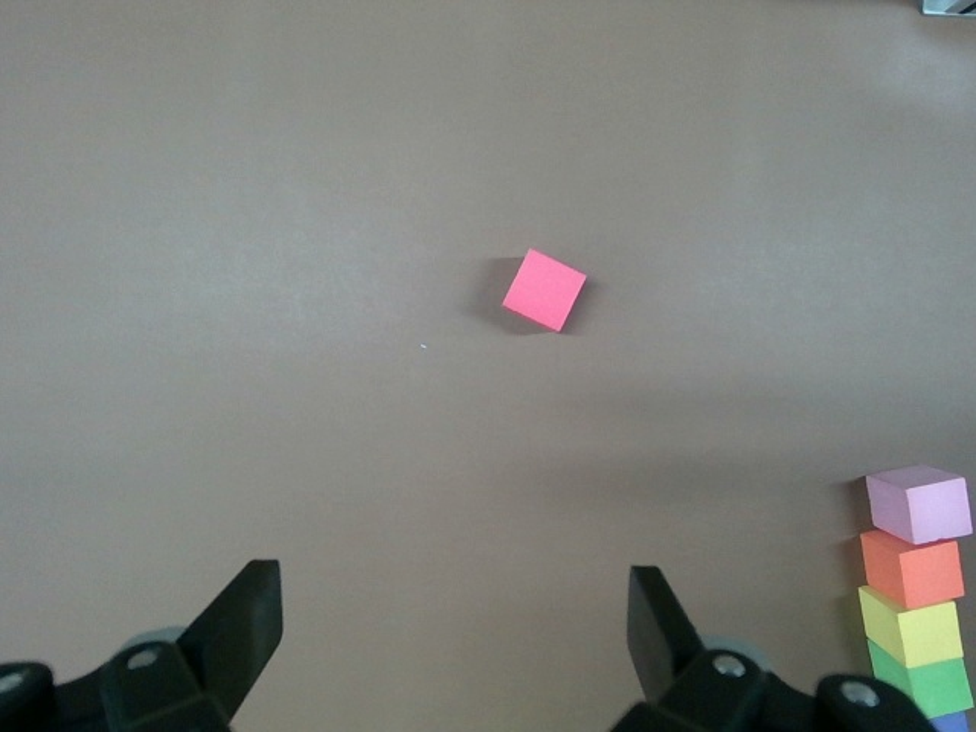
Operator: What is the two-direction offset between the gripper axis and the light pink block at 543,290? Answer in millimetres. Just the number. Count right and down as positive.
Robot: +58, -105
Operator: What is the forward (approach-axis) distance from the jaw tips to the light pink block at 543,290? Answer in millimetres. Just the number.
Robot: 407
